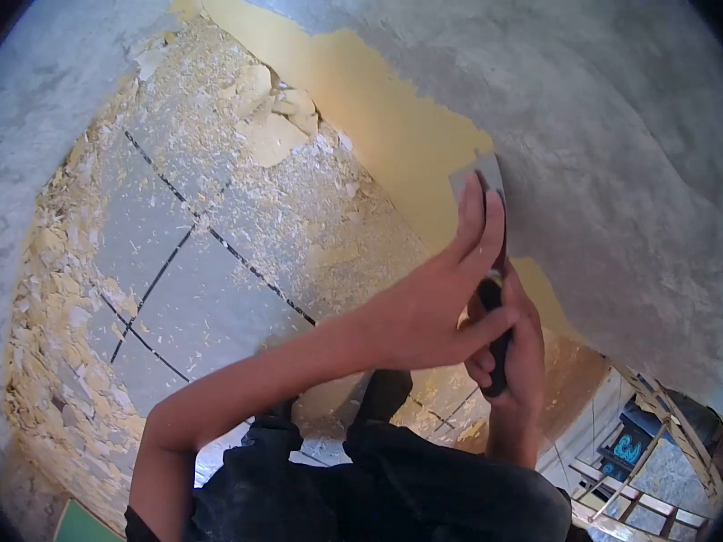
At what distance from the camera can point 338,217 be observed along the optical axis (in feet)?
1.544

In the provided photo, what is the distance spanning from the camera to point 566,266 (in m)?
0.199

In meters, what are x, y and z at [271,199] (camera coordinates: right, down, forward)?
(-0.150, -0.119, 0.436)

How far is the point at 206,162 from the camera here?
1.306 ft

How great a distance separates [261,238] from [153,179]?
0.242 m

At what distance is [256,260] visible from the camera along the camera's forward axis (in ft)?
1.479

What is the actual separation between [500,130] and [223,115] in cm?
43.8

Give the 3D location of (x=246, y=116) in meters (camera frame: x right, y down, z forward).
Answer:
(-0.192, -0.261, 0.388)

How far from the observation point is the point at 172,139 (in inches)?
14.46

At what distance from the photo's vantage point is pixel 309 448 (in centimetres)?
54.8

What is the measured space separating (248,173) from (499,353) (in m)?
0.438

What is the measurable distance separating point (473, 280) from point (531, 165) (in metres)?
0.094

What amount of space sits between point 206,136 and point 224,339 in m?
0.367

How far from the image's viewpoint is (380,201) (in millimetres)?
473

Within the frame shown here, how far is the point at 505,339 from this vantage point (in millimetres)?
207

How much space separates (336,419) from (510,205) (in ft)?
1.769

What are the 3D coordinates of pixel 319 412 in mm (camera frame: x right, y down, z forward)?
(-90, 301, 534)

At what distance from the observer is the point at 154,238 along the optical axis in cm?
39.8
